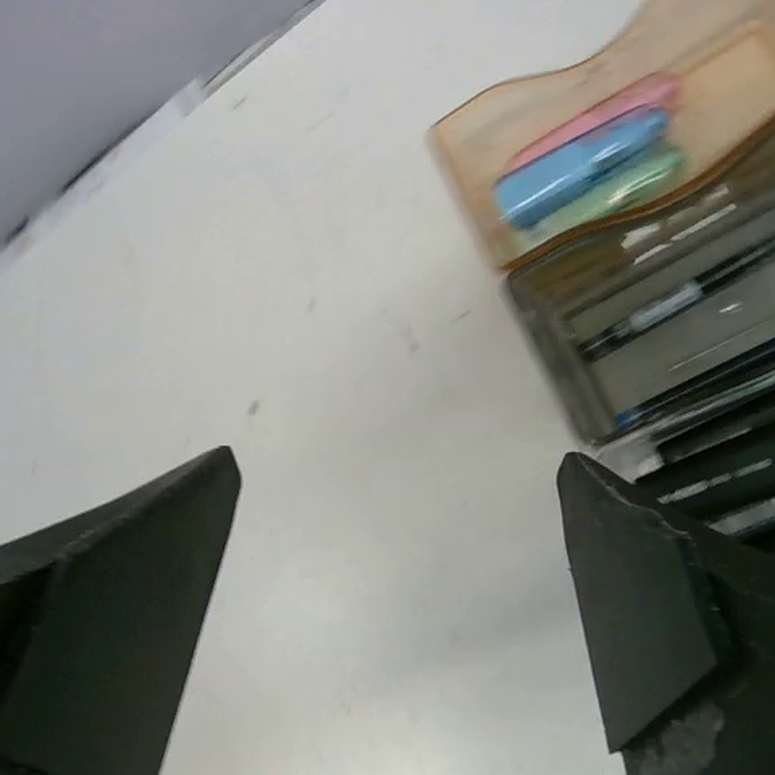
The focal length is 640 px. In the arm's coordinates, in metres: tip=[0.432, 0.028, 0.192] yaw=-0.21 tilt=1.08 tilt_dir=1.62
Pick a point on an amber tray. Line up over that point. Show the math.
Amber tray: at (762, 75)
Where the gripper would land: (569, 476)
Gap right in the image ~ 0.095 m
Gap up in the image ~ 0.185 m
Image right, in the arm's axes = (cos(yaw), sin(yaw)) = (cos(-0.21), sin(-0.21)) = (0.978, -0.208)
Image up, in the arm's axes = (-sin(yaw), cos(yaw)) = (0.208, 0.978)
Move = gap right * image right + gap up * image up = 0.095 * (0.978, -0.208) + 0.185 * (0.208, 0.978) = (0.131, 0.161) m
Target = tip + move = (0.432, 0.028) + (0.131, 0.161) = (0.563, 0.189) m
Length of the move = sqrt(0.131**2 + 0.161**2) = 0.208 m
Lined up before the move (within 0.02 m)? 0.208 >= 0.02, so no
